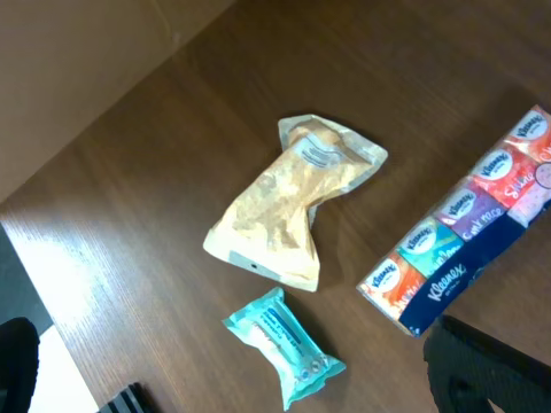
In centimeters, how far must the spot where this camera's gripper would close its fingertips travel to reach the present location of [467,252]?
34.9

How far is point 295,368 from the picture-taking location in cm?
38.5

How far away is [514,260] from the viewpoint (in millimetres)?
423

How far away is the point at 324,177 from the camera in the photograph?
45.8 cm

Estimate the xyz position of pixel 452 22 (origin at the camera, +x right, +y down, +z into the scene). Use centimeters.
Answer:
(23.2, -24.3, 50.7)

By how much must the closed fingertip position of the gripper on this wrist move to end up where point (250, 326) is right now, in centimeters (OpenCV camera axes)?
(-1.9, 9.8, 31.3)

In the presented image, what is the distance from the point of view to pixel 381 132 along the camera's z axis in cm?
48.3

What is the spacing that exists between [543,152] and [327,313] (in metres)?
0.28

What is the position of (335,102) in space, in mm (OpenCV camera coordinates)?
(79, -138, 503)

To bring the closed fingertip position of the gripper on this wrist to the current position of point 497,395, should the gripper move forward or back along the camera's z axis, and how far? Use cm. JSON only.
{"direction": "back", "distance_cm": 3.2}

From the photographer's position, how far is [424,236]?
1.280 ft

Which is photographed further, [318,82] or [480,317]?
[318,82]

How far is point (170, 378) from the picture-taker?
1.463ft

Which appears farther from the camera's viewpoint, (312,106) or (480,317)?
(312,106)

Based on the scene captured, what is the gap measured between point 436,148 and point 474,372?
1.445ft

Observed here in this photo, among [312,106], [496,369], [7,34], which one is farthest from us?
[312,106]

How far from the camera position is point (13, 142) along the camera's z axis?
1.592 feet

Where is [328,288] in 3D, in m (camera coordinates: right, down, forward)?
(0.062, 0.097, 0.445)

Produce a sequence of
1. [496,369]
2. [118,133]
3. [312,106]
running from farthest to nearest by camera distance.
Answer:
1. [118,133]
2. [312,106]
3. [496,369]

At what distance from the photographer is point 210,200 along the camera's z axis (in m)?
0.50

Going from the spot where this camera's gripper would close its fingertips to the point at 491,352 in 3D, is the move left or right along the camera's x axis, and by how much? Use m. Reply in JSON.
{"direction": "right", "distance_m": 0.048}

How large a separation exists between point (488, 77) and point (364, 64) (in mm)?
150

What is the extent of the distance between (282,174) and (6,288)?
143.8 centimetres

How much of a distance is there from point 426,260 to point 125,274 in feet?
1.21

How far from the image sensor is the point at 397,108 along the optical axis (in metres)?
0.49

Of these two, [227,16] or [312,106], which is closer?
[312,106]

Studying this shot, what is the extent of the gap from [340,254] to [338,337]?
9.6 cm
